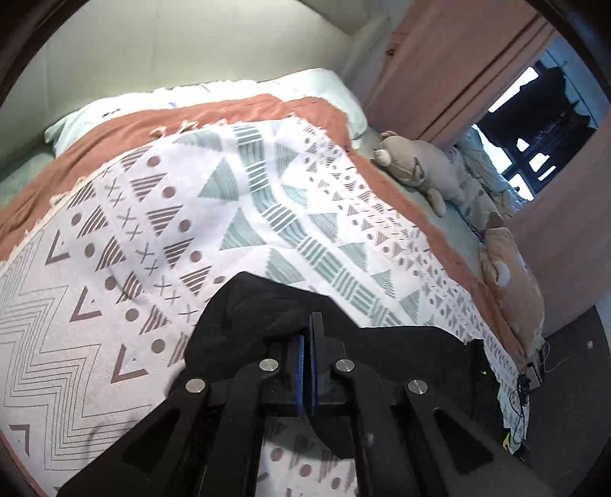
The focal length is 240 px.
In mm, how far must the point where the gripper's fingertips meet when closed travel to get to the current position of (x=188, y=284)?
175

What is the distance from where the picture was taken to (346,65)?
3.131 feet

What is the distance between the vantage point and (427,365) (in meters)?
0.340

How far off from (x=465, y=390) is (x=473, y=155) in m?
1.350

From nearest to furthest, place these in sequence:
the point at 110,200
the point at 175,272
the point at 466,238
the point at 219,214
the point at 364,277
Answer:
the point at 110,200
the point at 175,272
the point at 219,214
the point at 364,277
the point at 466,238

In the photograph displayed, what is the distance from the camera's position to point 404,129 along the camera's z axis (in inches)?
42.32

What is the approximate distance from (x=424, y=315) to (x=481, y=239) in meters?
1.031

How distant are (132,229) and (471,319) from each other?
0.770 m

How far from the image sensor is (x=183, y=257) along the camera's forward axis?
0.838 ft

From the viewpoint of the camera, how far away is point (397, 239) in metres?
0.505

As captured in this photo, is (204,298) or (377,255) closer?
(204,298)

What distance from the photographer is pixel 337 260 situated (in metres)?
0.397

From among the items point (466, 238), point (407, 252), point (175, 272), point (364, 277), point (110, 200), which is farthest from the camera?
point (466, 238)

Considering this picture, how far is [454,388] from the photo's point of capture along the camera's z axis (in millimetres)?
345

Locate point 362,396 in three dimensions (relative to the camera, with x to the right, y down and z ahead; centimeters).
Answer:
(1.8, 4.1, 6.2)

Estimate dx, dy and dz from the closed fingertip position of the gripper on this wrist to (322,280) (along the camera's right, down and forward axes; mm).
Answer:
(30, -4, 228)

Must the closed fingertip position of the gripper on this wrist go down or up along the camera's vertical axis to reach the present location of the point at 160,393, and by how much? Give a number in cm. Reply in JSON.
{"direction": "down", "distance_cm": 9.0}

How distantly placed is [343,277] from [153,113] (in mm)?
399

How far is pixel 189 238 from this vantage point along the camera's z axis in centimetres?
26.2

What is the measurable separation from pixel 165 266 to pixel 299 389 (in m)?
0.231

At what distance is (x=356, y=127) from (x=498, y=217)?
3.481ft

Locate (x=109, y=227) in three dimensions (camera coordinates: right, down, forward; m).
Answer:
(-0.199, -0.034, 0.181)

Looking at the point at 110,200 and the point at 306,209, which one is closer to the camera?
the point at 110,200

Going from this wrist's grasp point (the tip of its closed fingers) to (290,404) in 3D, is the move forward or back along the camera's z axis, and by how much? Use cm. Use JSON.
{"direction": "back", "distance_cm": 6.7}

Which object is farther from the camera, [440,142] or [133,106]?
[440,142]

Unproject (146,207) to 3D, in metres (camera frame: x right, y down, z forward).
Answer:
(-0.172, -0.057, 0.213)

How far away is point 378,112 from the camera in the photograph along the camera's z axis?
43.20 inches
